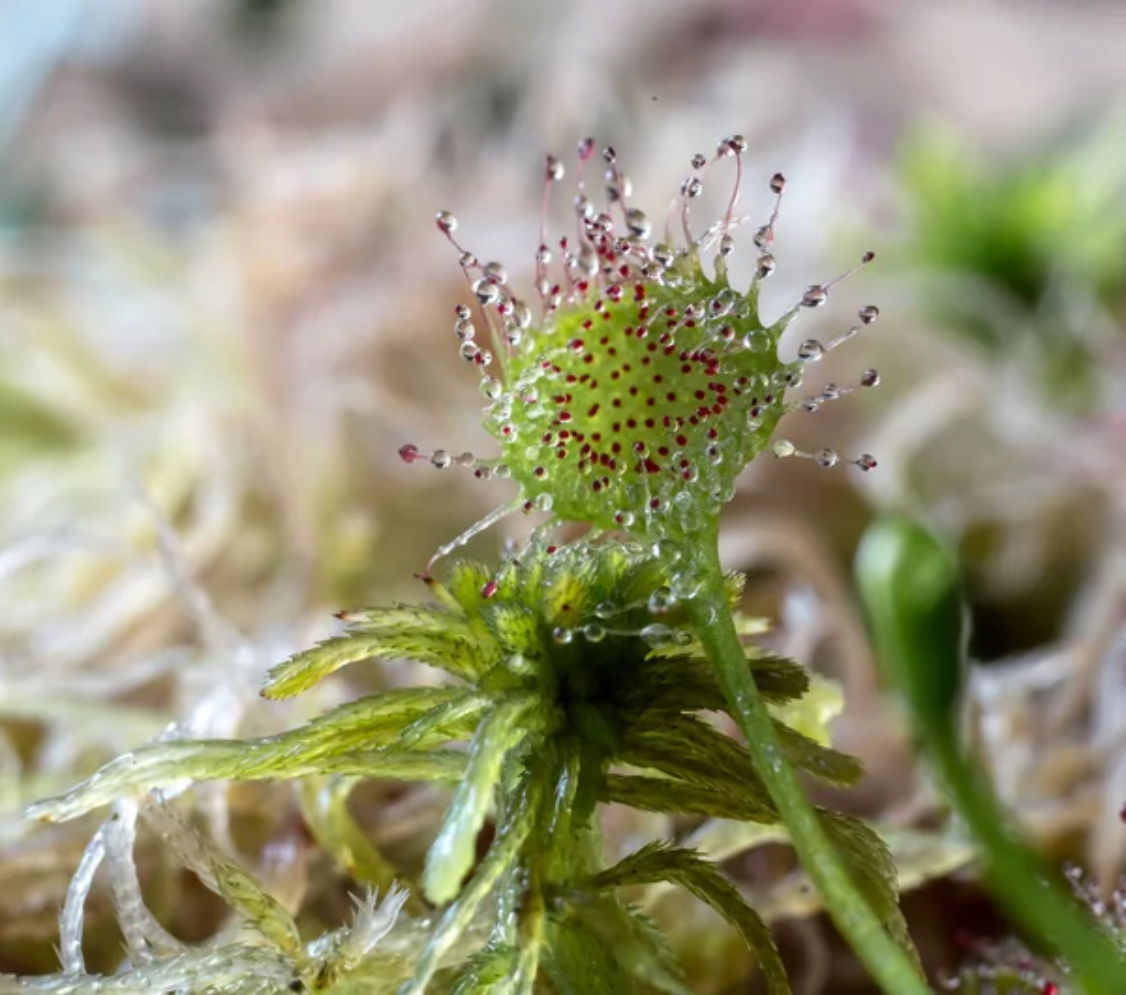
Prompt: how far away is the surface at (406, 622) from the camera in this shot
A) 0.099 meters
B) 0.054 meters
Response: B

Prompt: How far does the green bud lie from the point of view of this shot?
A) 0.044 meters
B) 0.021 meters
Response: A

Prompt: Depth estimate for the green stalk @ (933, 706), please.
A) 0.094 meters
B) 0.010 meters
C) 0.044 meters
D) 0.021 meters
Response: C

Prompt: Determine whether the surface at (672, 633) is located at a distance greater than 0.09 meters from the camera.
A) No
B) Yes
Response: A

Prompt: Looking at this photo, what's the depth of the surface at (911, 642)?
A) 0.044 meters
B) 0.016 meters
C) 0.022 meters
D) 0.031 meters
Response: A

